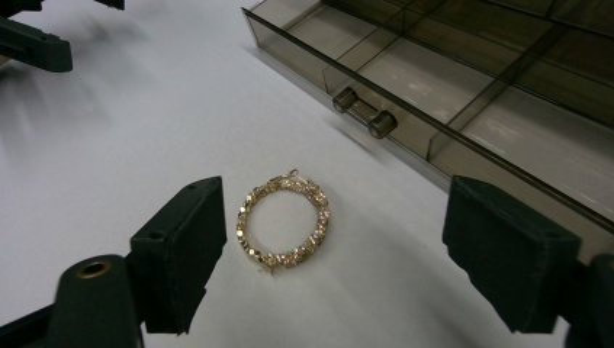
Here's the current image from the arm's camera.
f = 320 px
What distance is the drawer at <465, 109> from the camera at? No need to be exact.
Roughly 14 cm
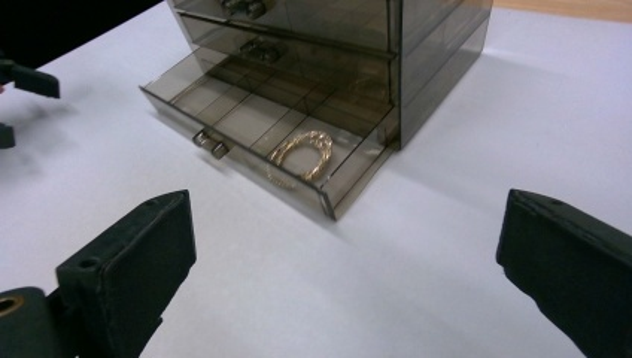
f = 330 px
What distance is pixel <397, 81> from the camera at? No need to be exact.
Roughly 18 cm
